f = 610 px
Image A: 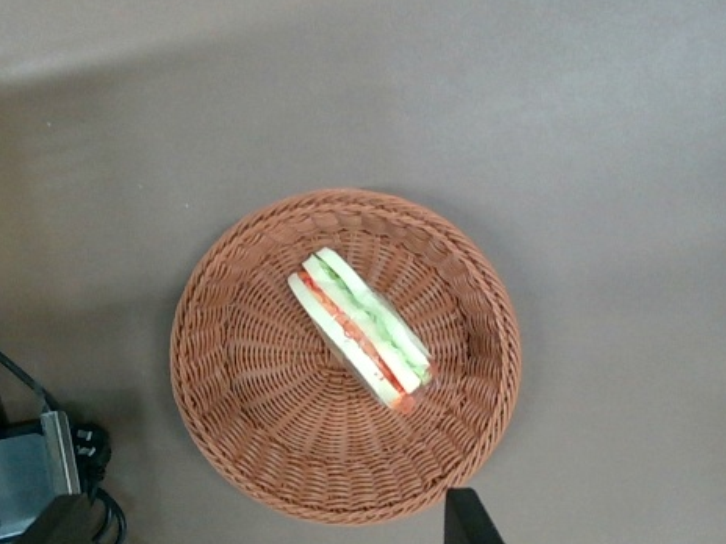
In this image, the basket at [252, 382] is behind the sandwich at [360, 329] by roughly 4 inches.
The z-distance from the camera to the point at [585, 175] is 21 inches.
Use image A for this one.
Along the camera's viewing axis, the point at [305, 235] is 21 inches out.
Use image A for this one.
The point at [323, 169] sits 21 inches from the camera.
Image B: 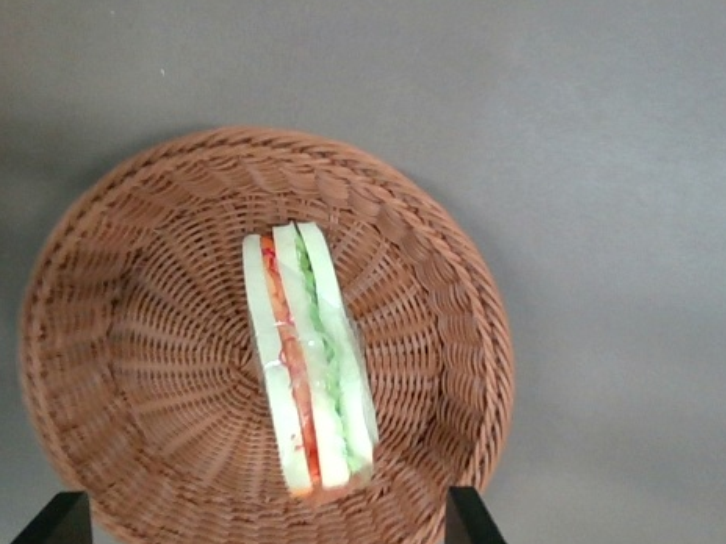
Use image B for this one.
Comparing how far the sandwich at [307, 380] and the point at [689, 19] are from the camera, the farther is the point at [689, 19].
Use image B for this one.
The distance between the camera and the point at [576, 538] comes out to 17 inches.
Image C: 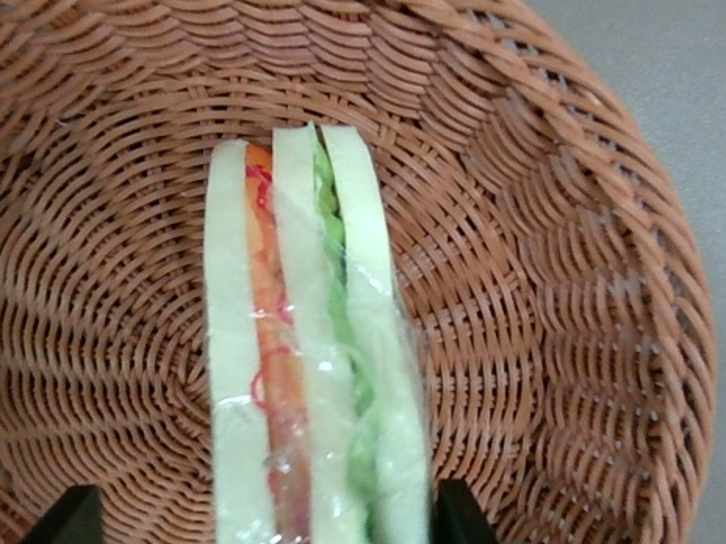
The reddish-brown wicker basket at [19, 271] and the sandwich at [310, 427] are 6 inches apart.
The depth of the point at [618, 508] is 7 inches.
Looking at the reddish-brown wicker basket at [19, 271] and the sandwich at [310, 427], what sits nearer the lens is the sandwich.
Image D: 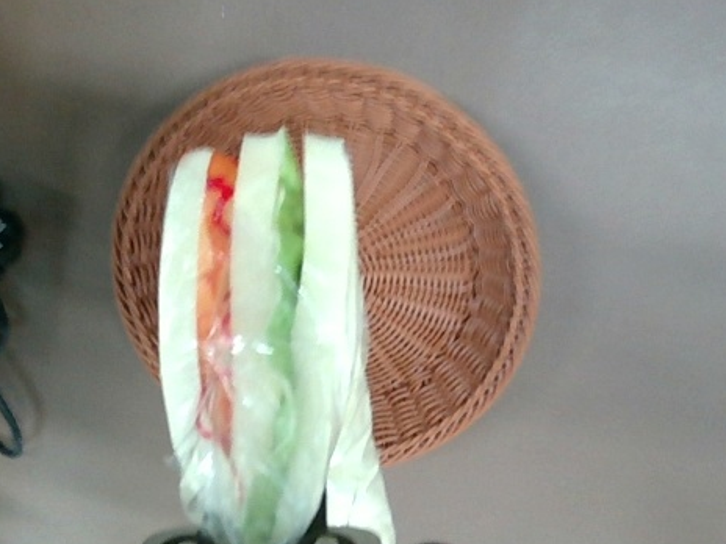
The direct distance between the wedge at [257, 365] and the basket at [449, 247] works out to 13 inches.
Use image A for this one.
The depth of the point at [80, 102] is 21 inches.
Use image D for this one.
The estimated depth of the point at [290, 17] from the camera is 16 inches.
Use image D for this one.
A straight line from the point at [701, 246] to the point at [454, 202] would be 7 inches long.
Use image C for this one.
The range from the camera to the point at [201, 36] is 7 inches.
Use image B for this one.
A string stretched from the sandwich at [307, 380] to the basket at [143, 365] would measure 6 inches.
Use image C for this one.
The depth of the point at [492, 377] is 8 inches.
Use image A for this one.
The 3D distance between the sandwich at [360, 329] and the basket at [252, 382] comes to 6 inches.
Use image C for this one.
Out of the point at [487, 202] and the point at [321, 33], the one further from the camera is the point at [487, 202].
